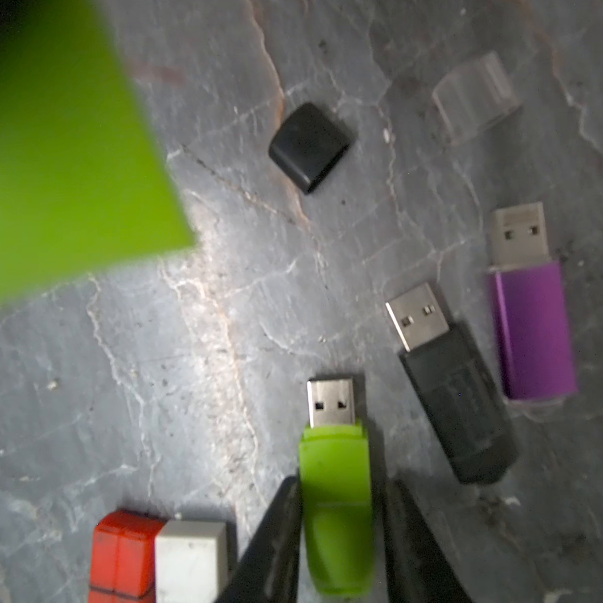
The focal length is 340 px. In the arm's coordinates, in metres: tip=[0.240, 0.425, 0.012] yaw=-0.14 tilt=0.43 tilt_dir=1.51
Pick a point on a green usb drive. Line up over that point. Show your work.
Green usb drive: at (335, 495)
Spot straight below the gripper: (348, 493)
Offset right in the image: about -0.004 m
Offset up in the image: about 0.004 m
Image right, in the arm's axes = (cos(yaw), sin(yaw)) = (cos(-0.14), sin(-0.14)) = (0.990, -0.140)
Image up, in the arm's axes = (-sin(yaw), cos(yaw)) = (0.140, 0.990)
Move = offset right * image right + offset up * image up = -0.004 * (0.990, -0.140) + 0.004 * (0.140, 0.990) = (-0.003, 0.005) m
New position = tip + move = (0.240, 0.425) + (-0.003, 0.005) = (0.237, 0.430) m
Distance to move = sqrt((-0.003)^2 + 0.005^2) = 0.006 m
Lined up to begin with (within 0.02 m)? 0.006 < 0.02, so yes
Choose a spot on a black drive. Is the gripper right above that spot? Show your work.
Black drive: at (451, 395)
Spot straight below the gripper: (348, 493)
Offset right in the image: about 0.025 m
Offset up in the image: about 0.029 m
Image right, in the arm's axes = (cos(yaw), sin(yaw)) = (cos(-0.14), sin(-0.14)) = (0.990, -0.140)
Image up, in the arm's axes = (-sin(yaw), cos(yaw)) = (0.140, 0.990)
Move = offset right * image right + offset up * image up = 0.025 * (0.990, -0.140) + 0.029 * (0.140, 0.990) = (0.029, 0.025) m
New position = tip + move = (0.240, 0.425) + (0.029, 0.025) = (0.269, 0.450) m
Distance to move = sqrt(0.029^2 + 0.025^2) = 0.038 m
Lined up (within 0.02 m)? 0.038 >= 0.02, so no
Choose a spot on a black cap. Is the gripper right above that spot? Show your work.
Black cap: at (311, 145)
Spot straight below the gripper: (348, 493)
Offset right in the image: about -0.010 m
Offset up in the image: about 0.086 m
Image right, in the arm's axes = (cos(yaw), sin(yaw)) = (cos(-0.14), sin(-0.14)) = (0.990, -0.140)
Image up, in the arm's axes = (-sin(yaw), cos(yaw)) = (0.140, 0.990)
Move = offset right * image right + offset up * image up = -0.010 * (0.990, -0.140) + 0.086 * (0.140, 0.990) = (0.002, 0.087) m
New position = tip + move = (0.240, 0.425) + (0.002, 0.087) = (0.242, 0.512) m
Distance to move = sqrt(0.002^2 + 0.087^2) = 0.087 m
Lined up (within 0.02 m)? 0.087 >= 0.02, so no
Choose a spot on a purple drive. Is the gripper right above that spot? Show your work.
Purple drive: at (533, 325)
Spot straight below the gripper: (348, 493)
Offset right in the image: about 0.045 m
Offset up in the image: about 0.045 m
Image right, in the arm's axes = (cos(yaw), sin(yaw)) = (cos(-0.14), sin(-0.14)) = (0.990, -0.140)
Image up, in the arm's axes = (-sin(yaw), cos(yaw)) = (0.140, 0.990)
Move = offset right * image right + offset up * image up = 0.045 * (0.990, -0.140) + 0.045 * (0.140, 0.990) = (0.051, 0.038) m
New position = tip + move = (0.240, 0.425) + (0.051, 0.038) = (0.291, 0.463) m
Distance to move = sqrt(0.051^2 + 0.038^2) = 0.064 m
Lined up (within 0.02 m)? 0.064 >= 0.02, so no
